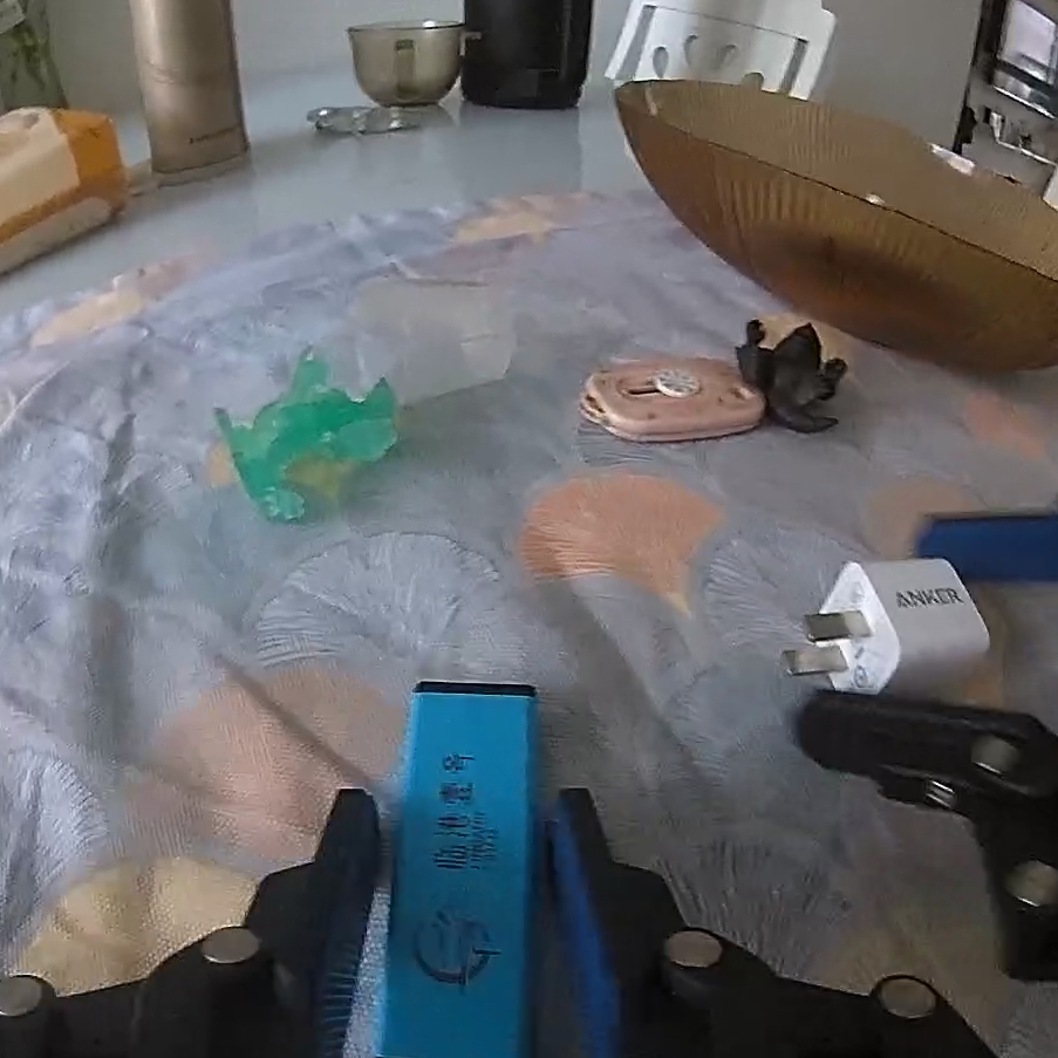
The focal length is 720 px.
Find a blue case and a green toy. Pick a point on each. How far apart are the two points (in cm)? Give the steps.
Blue case: at (455, 1021), depth ≈ 9.5 cm
Green toy: at (312, 434), depth ≈ 17.8 cm
Offset across the image ≈ 11.4 cm
Depth offset = 17.8 - 9.5 = 8.3 cm
Total distance = √(offset across the image² + depth offset²) = √(11.4² + 8.3²) = 14.1 cm
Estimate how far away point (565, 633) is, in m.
0.155
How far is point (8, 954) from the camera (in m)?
0.106
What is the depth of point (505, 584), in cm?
16.4
